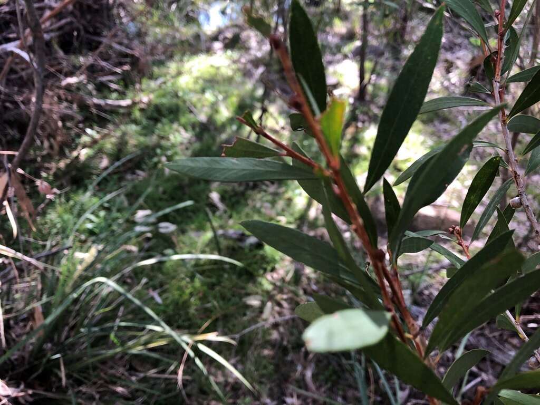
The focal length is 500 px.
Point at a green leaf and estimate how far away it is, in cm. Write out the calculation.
Location: (406, 99)
Edges: (365, 190), (443, 6)
Size in the image = sqrt((443 - 365)**2 + (190 - 6)**2) = 200 px
Real size ~ 9.0 cm
Depth = focal length * real size / size in the image = 500 * 9.0 / 200 = 22.5 cm
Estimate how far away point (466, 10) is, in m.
0.289
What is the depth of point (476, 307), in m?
0.208
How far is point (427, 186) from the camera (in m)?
0.202
